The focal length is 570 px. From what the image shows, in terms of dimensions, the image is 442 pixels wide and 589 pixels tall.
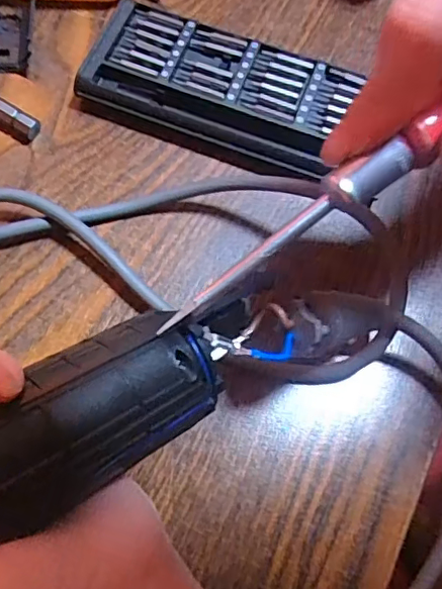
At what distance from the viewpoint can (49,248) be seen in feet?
0.848

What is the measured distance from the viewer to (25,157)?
10.74 inches

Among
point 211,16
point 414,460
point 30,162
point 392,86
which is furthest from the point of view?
point 211,16

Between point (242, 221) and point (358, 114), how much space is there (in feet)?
0.432

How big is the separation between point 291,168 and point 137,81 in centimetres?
8.9

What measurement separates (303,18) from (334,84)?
0.058 meters

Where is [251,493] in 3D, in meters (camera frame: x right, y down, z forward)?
(0.011, 0.079, 0.234)

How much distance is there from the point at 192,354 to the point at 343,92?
0.190 m

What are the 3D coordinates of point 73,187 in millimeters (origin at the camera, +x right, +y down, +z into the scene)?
(-72, -53, 271)

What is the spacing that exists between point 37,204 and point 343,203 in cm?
15.0

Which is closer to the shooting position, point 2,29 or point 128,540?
point 128,540

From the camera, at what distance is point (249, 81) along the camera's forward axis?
0.288 m

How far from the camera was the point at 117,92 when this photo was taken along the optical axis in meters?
0.284

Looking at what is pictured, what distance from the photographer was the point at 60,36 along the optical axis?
11.85 inches

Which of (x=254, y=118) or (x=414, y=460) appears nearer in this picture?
(x=414, y=460)

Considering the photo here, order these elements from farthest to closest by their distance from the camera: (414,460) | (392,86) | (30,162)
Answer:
(30,162) > (414,460) > (392,86)

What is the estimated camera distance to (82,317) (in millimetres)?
250

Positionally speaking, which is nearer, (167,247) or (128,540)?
(128,540)

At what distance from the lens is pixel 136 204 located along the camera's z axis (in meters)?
0.267

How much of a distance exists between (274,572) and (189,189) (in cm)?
16.3

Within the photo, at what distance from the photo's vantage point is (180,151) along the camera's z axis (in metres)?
0.284

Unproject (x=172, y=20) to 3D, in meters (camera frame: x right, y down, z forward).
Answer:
(-0.026, -0.143, 0.294)

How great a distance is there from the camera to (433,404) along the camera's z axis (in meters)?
0.255
